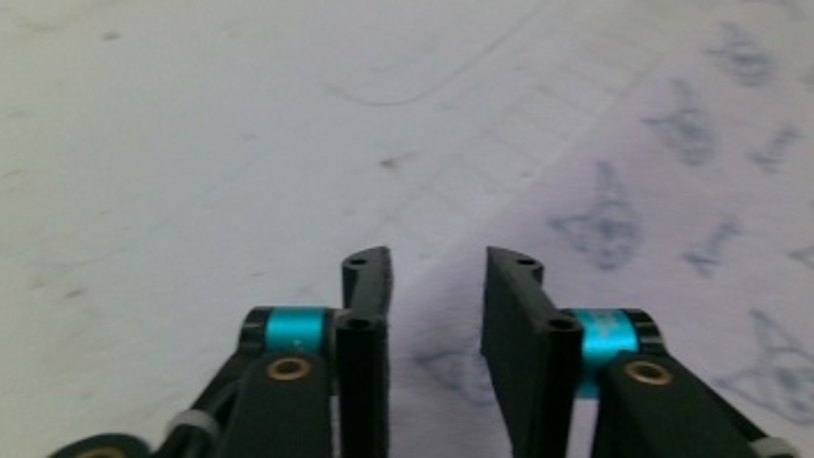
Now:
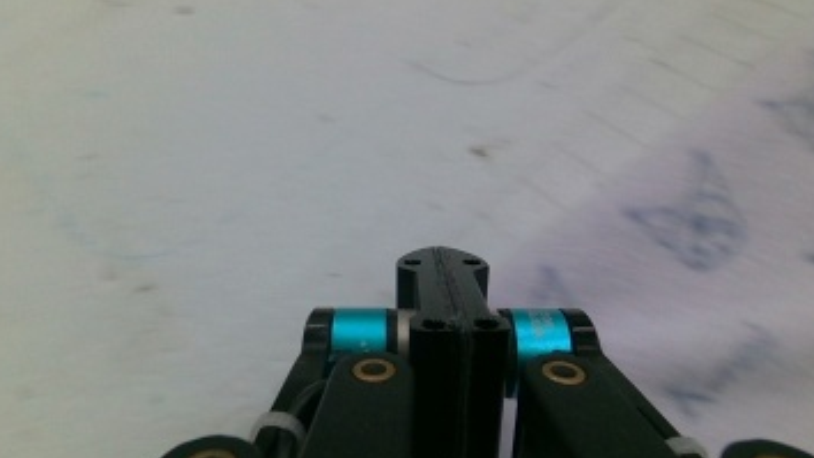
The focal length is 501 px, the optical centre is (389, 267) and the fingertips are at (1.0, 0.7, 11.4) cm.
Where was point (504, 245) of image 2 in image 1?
[411, 244]
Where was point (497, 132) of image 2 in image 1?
[405, 147]
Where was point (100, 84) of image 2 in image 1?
[24, 104]
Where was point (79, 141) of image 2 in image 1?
[3, 158]
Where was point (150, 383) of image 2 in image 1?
[81, 380]
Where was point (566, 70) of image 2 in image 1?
[466, 93]
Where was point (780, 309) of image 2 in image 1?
[665, 301]
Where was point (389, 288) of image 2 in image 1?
[329, 288]
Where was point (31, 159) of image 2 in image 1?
out of view
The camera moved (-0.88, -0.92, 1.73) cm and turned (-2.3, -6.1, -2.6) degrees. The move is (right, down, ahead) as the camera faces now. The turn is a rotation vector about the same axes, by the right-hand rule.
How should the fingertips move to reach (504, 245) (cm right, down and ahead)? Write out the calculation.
Same point in image 1: (411, 244)
Lens distortion: small
Corrected for the turn = (411, 244) rotated by (2.3, 6.1, 2.6) degrees = (467, 226)
Parallax in x = 467 - 504 = -37 px
Pixels from centre = 467 - 389 = 78 px
Depth = (focal length * move right - pixels from centre * move ahead) / parallax = (501 * (-0.88) - 78 * 1.73) / (-37) = (-440.88 - 134.94) / (-37) = -575.82 / (-37) = 15.6 cm
Right of the camera = (x - centre x) * depth / focal length = (504 - 389) * 15.6 / 501 = 3.6 cm
Down from the camera = (y - centre y) * depth / focal length = (245 - 267) * 15.6 / 501 = -0.7 cm
Offset = (right, down, depth) - fingertips = (3.6, -0.7, 15.6) - (1.0, 0.7, 11.4) = (2.6, -1.4, 4.2) cm
Between the fingers? no
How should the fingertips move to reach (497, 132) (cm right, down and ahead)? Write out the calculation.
Same point in image 1: (405, 147)
Lens distortion: small
Corrected for the turn = (405, 147) rotated by (2.3, 6.1, 2.6) degrees = (465, 126)
Parallax in x = 465 - 497 = -32 px
Pixels from centre = 465 - 389 = 76 px
Depth = (focal length * move right - pixels from centre * move ahead) / parallax = (501 * (-0.88) - 76 * 1.73) / (-32) = (-440.88 - 131.48) / (-32) = -572.36 / (-32) = 17.9 cm
Right of the camera = (x - centre x) * depth / focal length = (497 - 389) * 17.9 / 501 = 3.9 cm
Down from the camera = (y - centre y) * depth / focal length = (132 - 267) * 17.9 / 501 = -4.8 cm
Offset = (right, down, depth) - fingertips = (3.9, -4.8, 17.9) - (1.0, 0.7, 11.4) = (2.9, -5.5, 6.5) cm
Between the fingers? no
